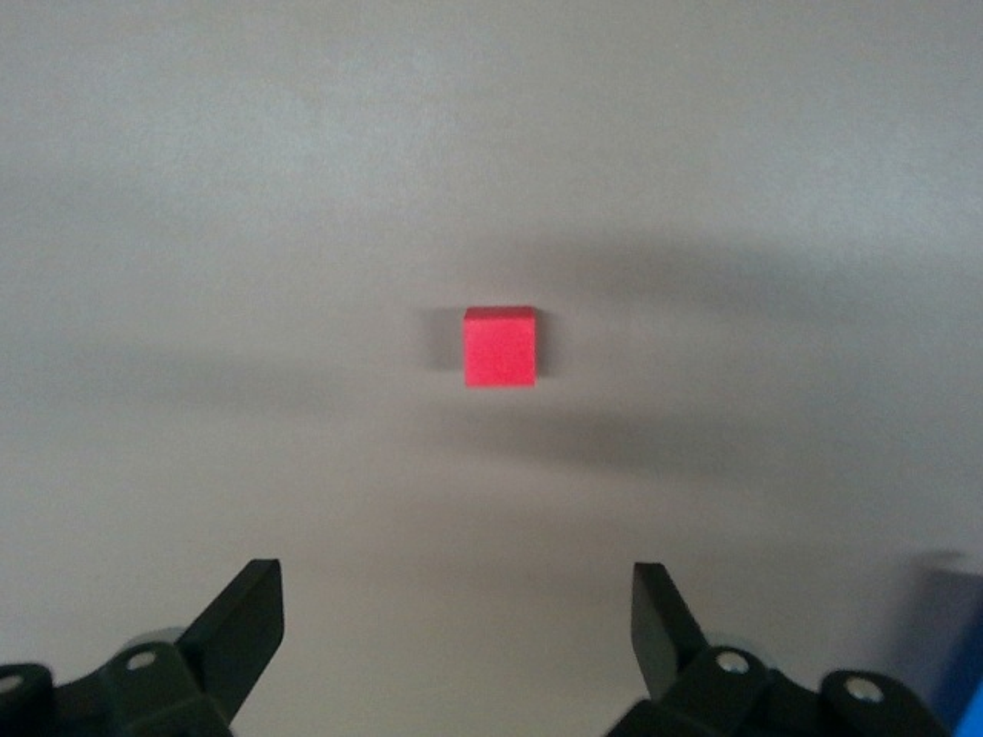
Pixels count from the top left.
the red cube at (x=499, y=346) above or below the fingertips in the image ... above
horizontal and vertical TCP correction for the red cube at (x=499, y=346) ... right: 0.5 in, then up: 2.6 in
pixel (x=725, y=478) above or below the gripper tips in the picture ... above
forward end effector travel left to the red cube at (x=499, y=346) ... 4.9 in
